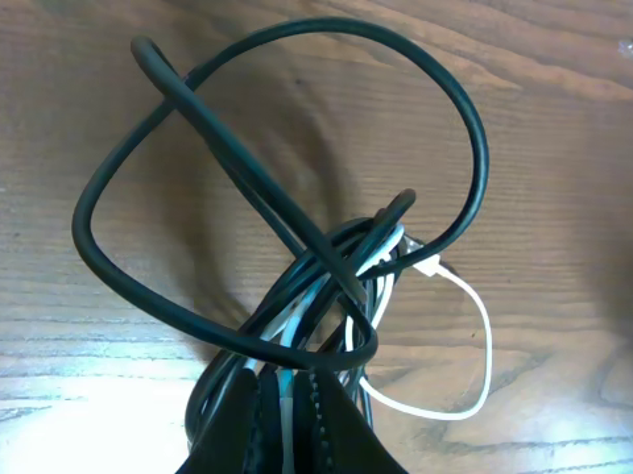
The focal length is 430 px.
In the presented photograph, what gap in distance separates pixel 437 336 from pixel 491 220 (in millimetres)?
84

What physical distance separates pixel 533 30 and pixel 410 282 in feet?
0.64

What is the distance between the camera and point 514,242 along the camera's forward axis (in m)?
0.30

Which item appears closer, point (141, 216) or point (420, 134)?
point (141, 216)

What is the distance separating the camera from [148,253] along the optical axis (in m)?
0.20

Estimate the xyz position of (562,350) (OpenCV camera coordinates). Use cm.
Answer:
(17.1, 8.0, 31.2)

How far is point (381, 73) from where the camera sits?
10.10 inches

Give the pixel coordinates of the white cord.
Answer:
(487,354)

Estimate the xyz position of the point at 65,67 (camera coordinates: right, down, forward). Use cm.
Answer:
(-11.7, -7.9, 19.0)

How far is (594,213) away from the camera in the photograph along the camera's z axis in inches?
12.80

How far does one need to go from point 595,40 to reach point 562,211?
13.0 cm

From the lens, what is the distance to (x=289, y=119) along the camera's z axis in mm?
234

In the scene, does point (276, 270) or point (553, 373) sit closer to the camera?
point (276, 270)

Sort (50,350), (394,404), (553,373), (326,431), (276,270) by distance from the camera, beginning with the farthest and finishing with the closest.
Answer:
(553,373) → (394,404) → (276,270) → (50,350) → (326,431)

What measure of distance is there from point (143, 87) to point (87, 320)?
116 millimetres

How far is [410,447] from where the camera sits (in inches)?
10.36

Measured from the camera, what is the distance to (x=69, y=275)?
19.0cm

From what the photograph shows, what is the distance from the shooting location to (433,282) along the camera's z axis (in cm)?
27.0
